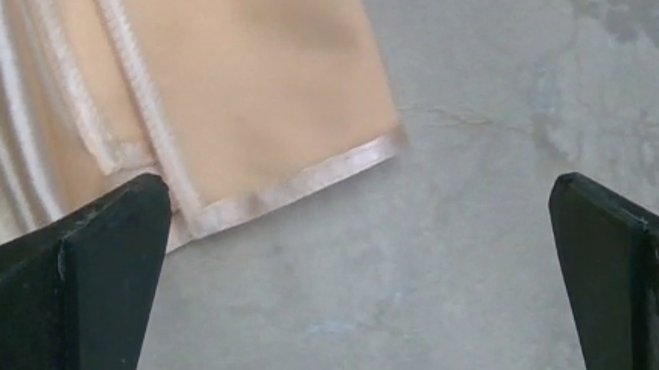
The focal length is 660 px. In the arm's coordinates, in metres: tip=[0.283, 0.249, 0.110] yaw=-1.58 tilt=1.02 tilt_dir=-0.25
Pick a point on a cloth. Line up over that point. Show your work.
Cloth: pixel (146, 32)
Where the gripper would land: (265, 180)
Offset right in the image ≈ -0.041 m
Offset up in the image ≈ 0.051 m
Image right, in the arm's axes = (cos(yaw), sin(yaw)) = (cos(-1.58), sin(-1.58)) = (-0.009, -1.000)
Image up, in the arm's axes = (-sin(yaw), cos(yaw)) = (1.000, -0.009)
Move = offset right × image right + offset up × image up = -0.041 × (-0.009, -1.000) + 0.051 × (1.000, -0.009) = (0.051, 0.041) m
Target = tip + move = (0.283, 0.249) + (0.051, 0.041) = (0.334, 0.290) m
Distance to move = √(0.051² + 0.041²) = 0.065 m
Already lined up (within 0.02 m)? 0.065 ≥ 0.02, so no
